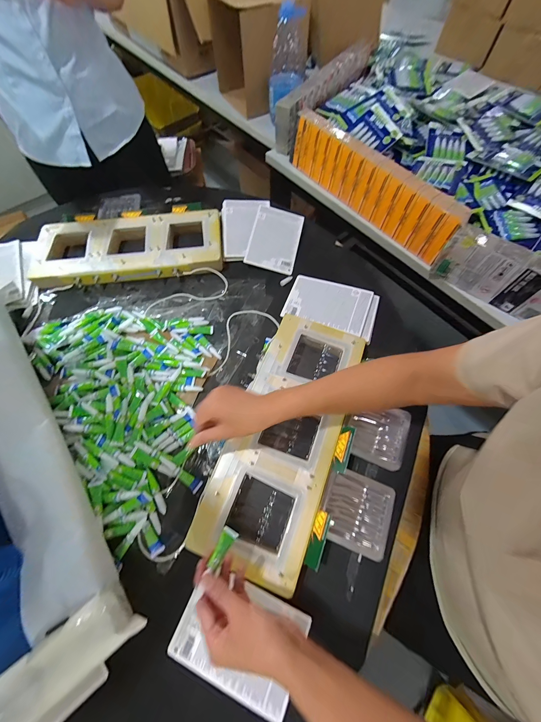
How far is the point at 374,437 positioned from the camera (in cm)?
47.2

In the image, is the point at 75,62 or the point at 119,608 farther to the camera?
the point at 75,62

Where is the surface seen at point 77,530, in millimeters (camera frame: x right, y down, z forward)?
(-260, 229, 371)

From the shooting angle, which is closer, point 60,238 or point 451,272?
point 451,272

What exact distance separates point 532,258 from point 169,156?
48.17 inches

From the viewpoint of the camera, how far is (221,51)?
866 mm

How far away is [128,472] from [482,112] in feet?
4.213

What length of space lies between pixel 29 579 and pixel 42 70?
917 mm

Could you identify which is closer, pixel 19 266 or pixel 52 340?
pixel 52 340

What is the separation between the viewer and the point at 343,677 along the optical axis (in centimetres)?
26.8

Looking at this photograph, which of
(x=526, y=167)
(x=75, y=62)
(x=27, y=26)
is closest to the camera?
(x=27, y=26)

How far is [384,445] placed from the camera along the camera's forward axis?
0.466 metres

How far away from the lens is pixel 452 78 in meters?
0.986

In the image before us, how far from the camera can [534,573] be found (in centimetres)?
21.2

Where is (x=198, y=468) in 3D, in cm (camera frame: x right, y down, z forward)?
(-12.5, 18.6, 47.5)

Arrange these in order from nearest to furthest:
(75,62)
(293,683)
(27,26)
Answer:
1. (293,683)
2. (27,26)
3. (75,62)

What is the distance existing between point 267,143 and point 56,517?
1.071m

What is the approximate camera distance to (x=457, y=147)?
0.719 m

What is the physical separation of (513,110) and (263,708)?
1445 millimetres

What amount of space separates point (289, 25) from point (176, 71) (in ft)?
1.901

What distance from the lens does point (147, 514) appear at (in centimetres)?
43.1

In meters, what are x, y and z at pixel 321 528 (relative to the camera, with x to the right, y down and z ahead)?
(0.074, 0.243, 0.399)

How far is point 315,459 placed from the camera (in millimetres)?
445
